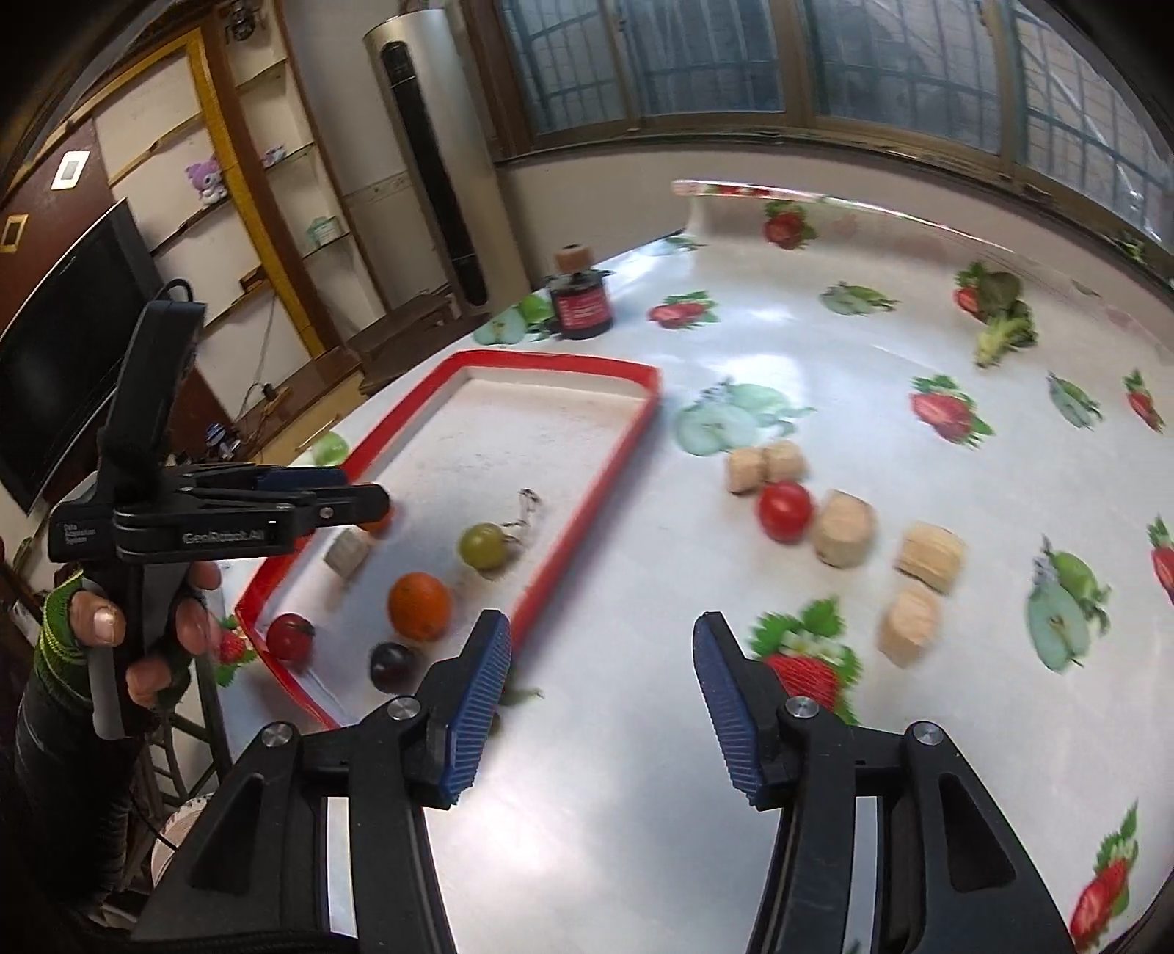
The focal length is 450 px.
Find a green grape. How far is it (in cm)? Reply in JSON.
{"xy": [483, 548], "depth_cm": 24.8}
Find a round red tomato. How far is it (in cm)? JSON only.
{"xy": [784, 505], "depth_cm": 22.0}
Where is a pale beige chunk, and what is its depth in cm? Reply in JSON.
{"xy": [910, 624], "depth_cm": 15.7}
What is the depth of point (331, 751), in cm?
6.5
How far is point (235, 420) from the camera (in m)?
1.57
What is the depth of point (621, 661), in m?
0.21
